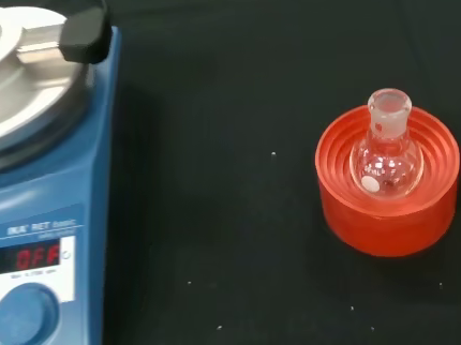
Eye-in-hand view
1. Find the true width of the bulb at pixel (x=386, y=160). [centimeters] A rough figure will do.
4
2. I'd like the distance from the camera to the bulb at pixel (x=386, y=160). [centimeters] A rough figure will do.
42
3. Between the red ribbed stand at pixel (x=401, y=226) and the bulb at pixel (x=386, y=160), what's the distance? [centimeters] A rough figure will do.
4
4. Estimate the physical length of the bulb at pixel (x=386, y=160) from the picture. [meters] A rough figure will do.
0.07
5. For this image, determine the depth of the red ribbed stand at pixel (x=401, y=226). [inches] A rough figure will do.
16
